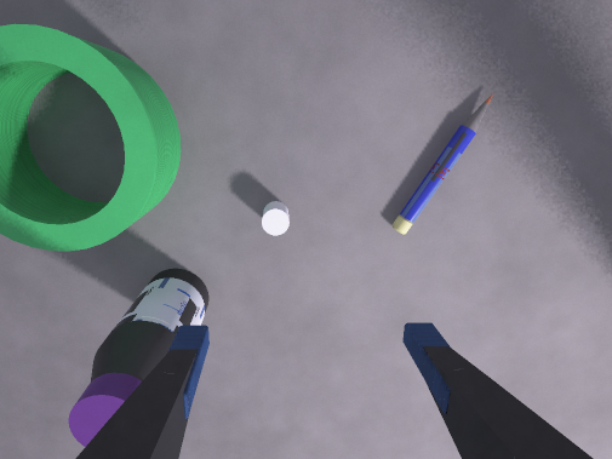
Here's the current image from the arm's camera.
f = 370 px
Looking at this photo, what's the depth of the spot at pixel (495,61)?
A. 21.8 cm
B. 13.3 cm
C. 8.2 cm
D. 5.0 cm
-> A. 21.8 cm
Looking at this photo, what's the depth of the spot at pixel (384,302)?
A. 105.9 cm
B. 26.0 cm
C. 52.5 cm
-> B. 26.0 cm
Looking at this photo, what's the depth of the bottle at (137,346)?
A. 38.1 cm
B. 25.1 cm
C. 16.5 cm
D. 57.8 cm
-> C. 16.5 cm
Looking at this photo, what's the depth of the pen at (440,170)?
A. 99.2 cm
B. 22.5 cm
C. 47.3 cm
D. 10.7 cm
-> B. 22.5 cm
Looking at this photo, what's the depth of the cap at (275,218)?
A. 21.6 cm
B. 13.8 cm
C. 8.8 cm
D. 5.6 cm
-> A. 21.6 cm
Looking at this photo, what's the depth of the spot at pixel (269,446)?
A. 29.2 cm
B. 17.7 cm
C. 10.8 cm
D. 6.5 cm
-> A. 29.2 cm
